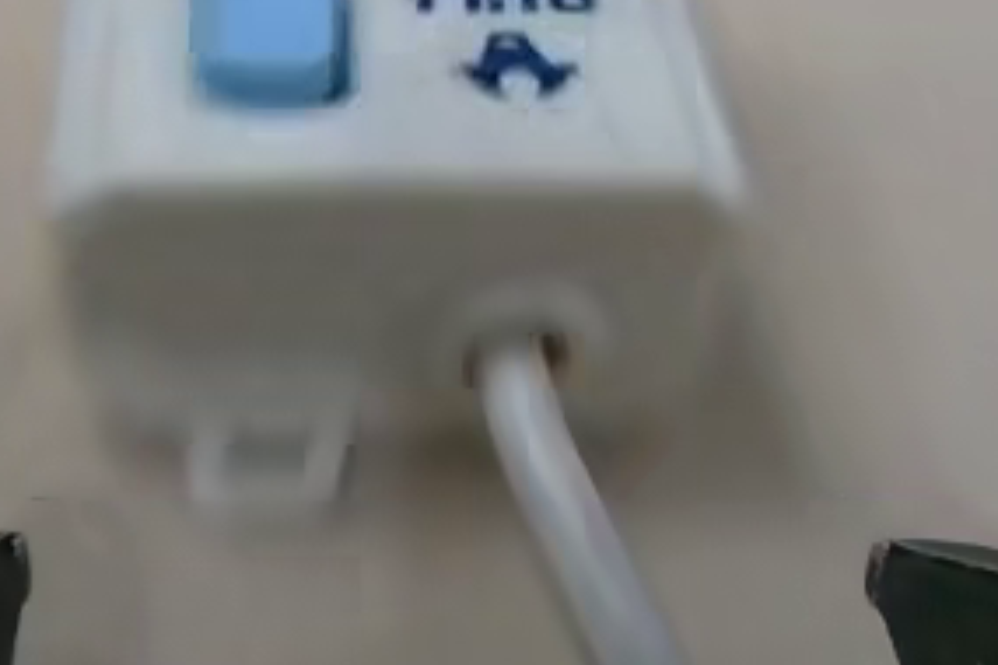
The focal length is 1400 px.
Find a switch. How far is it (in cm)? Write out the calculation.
Position in the image: (274, 22)
Edge pixels: (190, 26), (348, 26)
Apparent size = 348 − 190 = 158 px
True size ≈ 1.3 cm
Distance = focal length × true size ÷ apparent size = 1400 × 1.3 ÷ 158 = 11.5 cm
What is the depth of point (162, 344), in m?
0.117
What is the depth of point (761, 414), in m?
0.140
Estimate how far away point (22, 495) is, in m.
0.131
